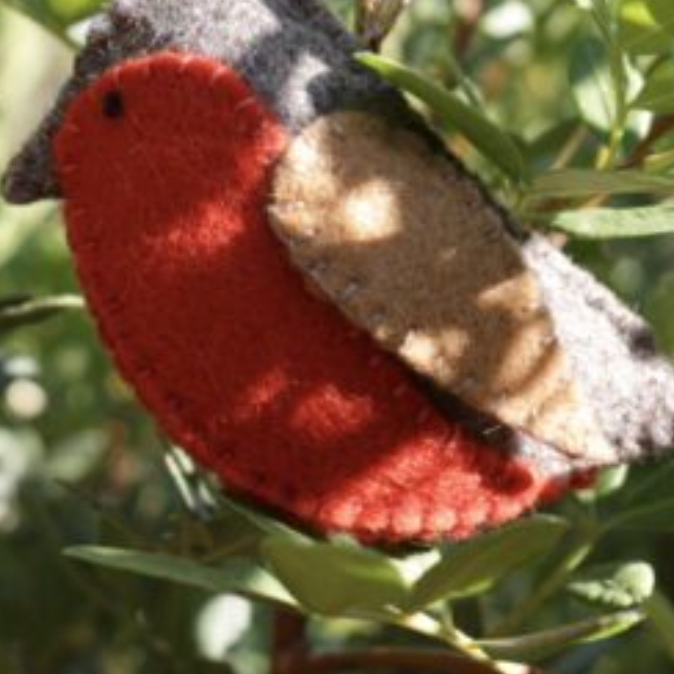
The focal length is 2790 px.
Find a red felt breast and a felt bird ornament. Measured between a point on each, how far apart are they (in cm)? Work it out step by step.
Red felt breast: pixel (255, 319), depth ≈ 37.6 cm
Felt bird ornament: pixel (330, 272), depth ≈ 36.9 cm
Gap across the image ≈ 1.2 cm
Depth gap = 37.6 - 36.9 = 0.7 cm
Straight-line distance = sqrt(gap across the image^2 + depth gap^2) = sqrt(1.2^2 + 0.7^2) = 1.4 cm
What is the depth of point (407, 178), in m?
0.378
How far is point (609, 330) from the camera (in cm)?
38.1
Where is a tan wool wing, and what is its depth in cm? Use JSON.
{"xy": [429, 274], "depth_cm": 37.1}
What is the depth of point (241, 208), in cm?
37.8
